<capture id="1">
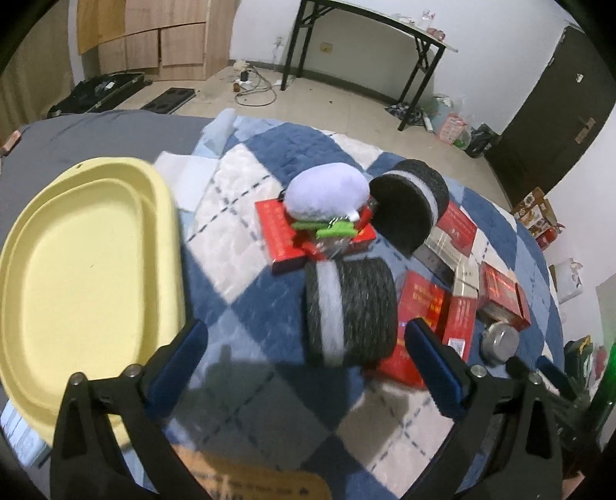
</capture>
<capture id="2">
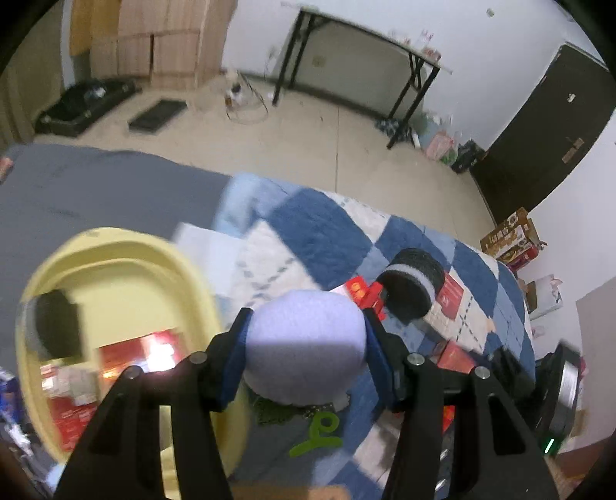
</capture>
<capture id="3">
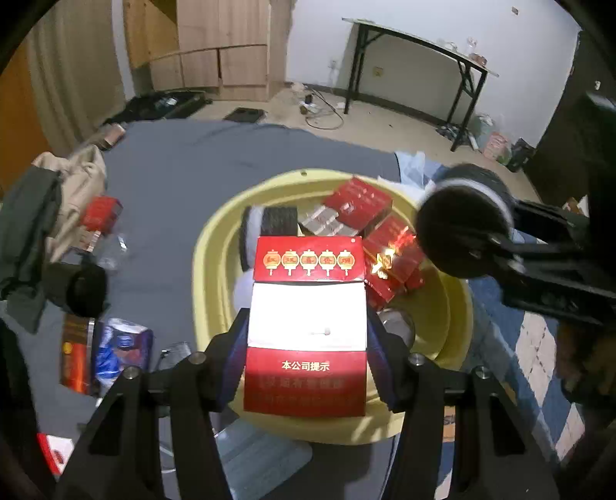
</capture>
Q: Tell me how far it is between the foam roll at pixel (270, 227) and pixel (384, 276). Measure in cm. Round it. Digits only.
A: 10
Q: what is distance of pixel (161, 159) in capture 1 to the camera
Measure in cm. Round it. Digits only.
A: 22
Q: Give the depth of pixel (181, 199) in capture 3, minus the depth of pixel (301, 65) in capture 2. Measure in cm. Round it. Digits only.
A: -111
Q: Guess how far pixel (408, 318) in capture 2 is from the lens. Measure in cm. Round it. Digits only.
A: 26
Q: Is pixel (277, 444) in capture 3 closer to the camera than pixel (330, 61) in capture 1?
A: Yes.
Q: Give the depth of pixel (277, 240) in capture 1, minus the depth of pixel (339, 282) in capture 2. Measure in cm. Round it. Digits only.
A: -9
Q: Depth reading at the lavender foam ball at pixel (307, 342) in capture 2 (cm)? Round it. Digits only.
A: 10
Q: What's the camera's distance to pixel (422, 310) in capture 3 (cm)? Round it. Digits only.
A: 22
